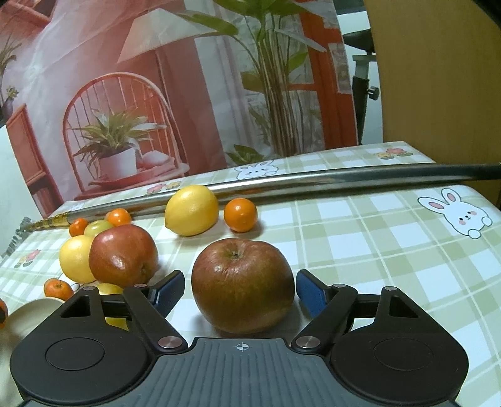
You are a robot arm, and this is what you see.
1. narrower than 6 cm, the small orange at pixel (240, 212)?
Yes
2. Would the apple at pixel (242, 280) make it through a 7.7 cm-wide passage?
Yes
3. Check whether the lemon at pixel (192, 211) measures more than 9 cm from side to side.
No
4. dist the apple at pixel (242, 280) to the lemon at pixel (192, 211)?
Approx. 14.7 cm
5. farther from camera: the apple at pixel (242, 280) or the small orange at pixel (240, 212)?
The small orange
